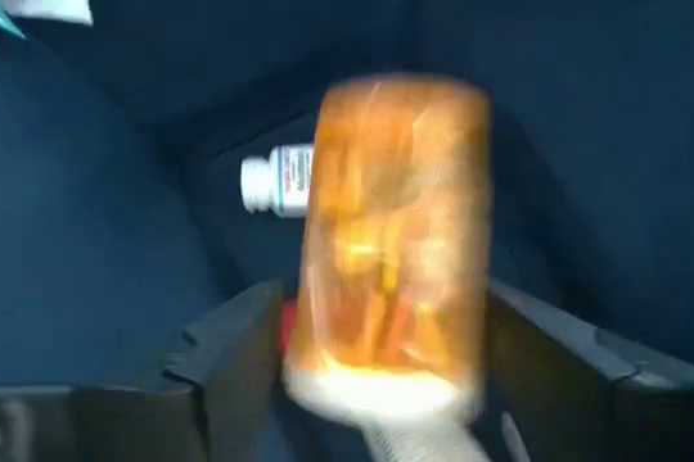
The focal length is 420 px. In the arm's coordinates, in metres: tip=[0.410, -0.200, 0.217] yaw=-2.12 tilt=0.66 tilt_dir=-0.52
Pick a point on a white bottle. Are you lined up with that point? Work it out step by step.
White bottle: pixel (275, 179)
Going straight down, the gripper lands at: (388, 301)
Offset right in the image ≈ -0.071 m
Offset up in the image ≈ 0.116 m
Image right, in the arm's axes = (cos(yaw), sin(yaw)) = (cos(-2.12), sin(-2.12)) = (-0.522, -0.853)
Image up, in the arm's axes = (-sin(yaw), cos(yaw)) = (0.853, -0.522)
Move = offset right · image right + offset up · image up = -0.071 · (-0.522, -0.853) + 0.116 · (0.853, -0.522) = (0.136, 0.000) m
Goal = tip + move = (0.410, -0.200) + (0.136, 0.000) = (0.546, -0.200) m
Length of the move = √(0.136² + 0.000²) = 0.136 m
Lined up (within 0.02 m)? 0.136 ≥ 0.02, so no
